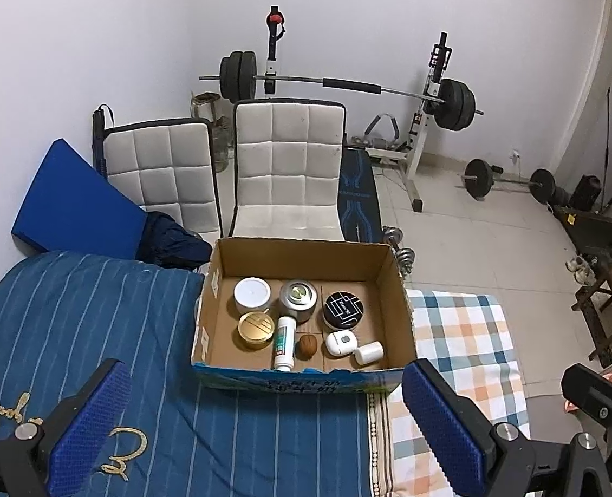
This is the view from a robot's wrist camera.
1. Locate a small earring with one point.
not in view
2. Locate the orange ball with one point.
not in the image
3. what depth is the blue striped blanket at pixel (x=165, y=426) at
I need it in cm.
44.5
4. Now find how far pixel (x=28, y=407) is from pixel (x=359, y=234). I need it in cm.
151.2
5. Estimate depth: the black round tin. I need it in cm.
60.2
6. What distance separates the white jar from the camera in cm?
59.4
